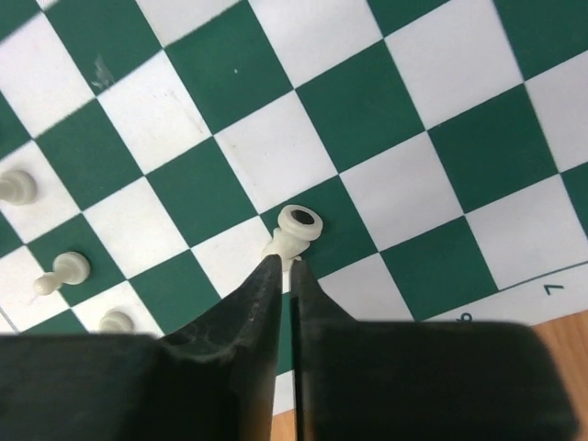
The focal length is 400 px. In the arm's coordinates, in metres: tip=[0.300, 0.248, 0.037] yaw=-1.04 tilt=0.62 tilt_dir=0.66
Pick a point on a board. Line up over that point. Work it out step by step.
Board: at (471, 124)
Where the gripper would land: (292, 247)
Gap right in the image ≈ 0.068 m
Gap up in the image ≈ 0.051 m
Image right, in the arm's axes = (cos(yaw), sin(yaw)) = (cos(-1.04), sin(-1.04)) = (0.506, -0.862)
Image up, in the arm's axes = (-sin(yaw), cos(yaw)) = (0.862, 0.506)
Move = gap right × image right + gap up × image up = 0.068 × (0.506, -0.862) + 0.051 × (0.862, 0.506) = (0.078, -0.033) m
Target = tip + move = (0.300, 0.248) + (0.078, -0.033) = (0.378, 0.215) m
Length of the move = √(0.078² + (-0.033)²) = 0.085 m
Lined up already (within 0.02 m)? 0.085 ≥ 0.02, so no
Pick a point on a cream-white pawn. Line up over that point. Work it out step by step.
Cream-white pawn: at (300, 224)
Where the gripper would land: (292, 247)
Gap right in the image ≈ 0.004 m
Gap up in the image ≈ 0.014 m
Image right, in the arm's axes = (cos(yaw), sin(yaw)) = (cos(-1.04), sin(-1.04)) = (0.506, -0.862)
Image up, in the arm's axes = (-sin(yaw), cos(yaw)) = (0.862, 0.506)
Move = gap right × image right + gap up × image up = 0.004 × (0.506, -0.862) + 0.014 × (0.862, 0.506) = (0.014, 0.004) m
Target = tip + move = (0.300, 0.248) + (0.014, 0.004) = (0.314, 0.252) m
Length of the move = √(0.014² + 0.004²) = 0.015 m
Lined up already (within 0.02 m)? 0.015 < 0.02, so yes
